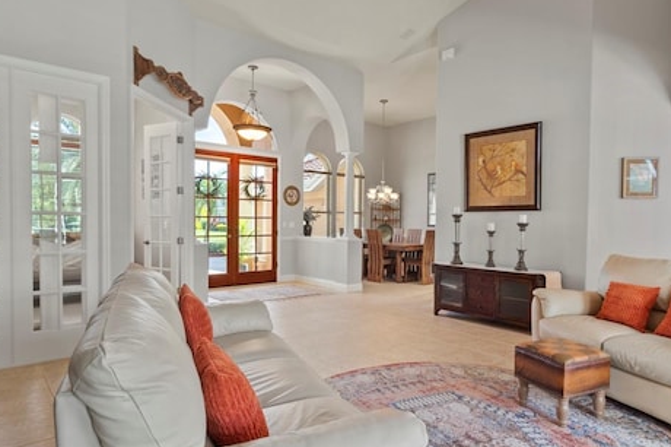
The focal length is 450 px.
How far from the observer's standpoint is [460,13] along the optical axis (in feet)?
19.3

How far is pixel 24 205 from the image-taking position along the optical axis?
11.9 ft

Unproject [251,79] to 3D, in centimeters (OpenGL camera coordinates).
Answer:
(-151, 260, -846)

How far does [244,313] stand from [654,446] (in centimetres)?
241

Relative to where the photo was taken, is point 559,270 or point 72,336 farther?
point 559,270

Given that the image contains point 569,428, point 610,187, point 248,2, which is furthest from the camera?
point 248,2

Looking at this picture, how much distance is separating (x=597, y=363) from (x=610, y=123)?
10.1 ft

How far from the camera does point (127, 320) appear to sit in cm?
126

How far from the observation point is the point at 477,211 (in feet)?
18.4

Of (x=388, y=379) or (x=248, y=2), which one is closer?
(x=388, y=379)

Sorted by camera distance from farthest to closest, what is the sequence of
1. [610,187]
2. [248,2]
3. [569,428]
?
[248,2] → [610,187] → [569,428]

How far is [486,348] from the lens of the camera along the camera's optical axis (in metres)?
4.11

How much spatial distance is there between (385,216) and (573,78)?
7.01 metres

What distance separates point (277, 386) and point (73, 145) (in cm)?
305

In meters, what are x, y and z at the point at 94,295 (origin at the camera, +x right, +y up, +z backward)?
(-2.07, -0.63, -3.97)

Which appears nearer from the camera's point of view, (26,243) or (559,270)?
(26,243)

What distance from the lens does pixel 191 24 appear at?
18.7ft

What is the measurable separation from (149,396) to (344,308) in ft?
16.7

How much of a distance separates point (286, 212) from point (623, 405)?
689 cm

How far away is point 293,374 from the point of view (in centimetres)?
208

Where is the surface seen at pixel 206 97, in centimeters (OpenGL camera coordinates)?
(-162, 159, -590)

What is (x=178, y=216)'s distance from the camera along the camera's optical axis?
5.32 metres

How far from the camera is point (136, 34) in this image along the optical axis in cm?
441
